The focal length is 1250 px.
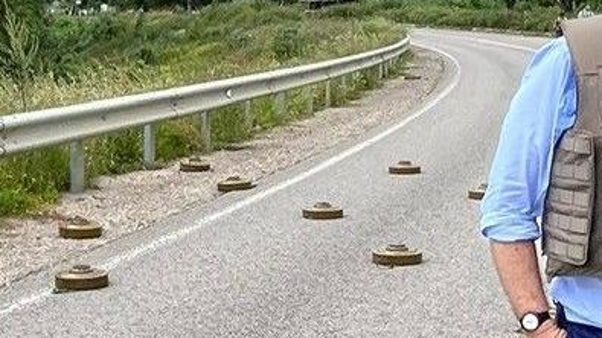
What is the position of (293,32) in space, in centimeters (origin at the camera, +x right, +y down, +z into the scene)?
(-27, -473, 4323)

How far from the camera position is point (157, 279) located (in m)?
7.74

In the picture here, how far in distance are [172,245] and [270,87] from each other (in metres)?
8.58

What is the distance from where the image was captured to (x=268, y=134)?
1704 centimetres

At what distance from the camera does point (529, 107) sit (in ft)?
8.53

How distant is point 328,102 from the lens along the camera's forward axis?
21882 millimetres

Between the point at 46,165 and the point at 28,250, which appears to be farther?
the point at 46,165

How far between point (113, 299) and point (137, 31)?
61734 millimetres

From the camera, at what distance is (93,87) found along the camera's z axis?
15381mm

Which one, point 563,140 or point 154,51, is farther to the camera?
point 154,51

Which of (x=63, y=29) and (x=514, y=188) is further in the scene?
(x=63, y=29)

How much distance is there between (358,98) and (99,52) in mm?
32220

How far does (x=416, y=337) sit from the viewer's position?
253 inches

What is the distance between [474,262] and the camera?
8389 mm

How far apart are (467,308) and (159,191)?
5097 mm

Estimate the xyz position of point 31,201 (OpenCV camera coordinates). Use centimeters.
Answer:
(-227, 28, 1040)

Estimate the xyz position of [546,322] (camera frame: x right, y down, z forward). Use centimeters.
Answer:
(51, 32, 265)

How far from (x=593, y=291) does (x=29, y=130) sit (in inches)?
318

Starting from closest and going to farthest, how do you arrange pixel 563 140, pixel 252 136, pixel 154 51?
1. pixel 563 140
2. pixel 252 136
3. pixel 154 51

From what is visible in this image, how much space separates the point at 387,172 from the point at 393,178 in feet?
1.34

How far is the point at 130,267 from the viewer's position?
8.11 metres

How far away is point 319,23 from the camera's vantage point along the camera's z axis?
177 ft

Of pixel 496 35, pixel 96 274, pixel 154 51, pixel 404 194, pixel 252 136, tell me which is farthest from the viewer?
pixel 496 35
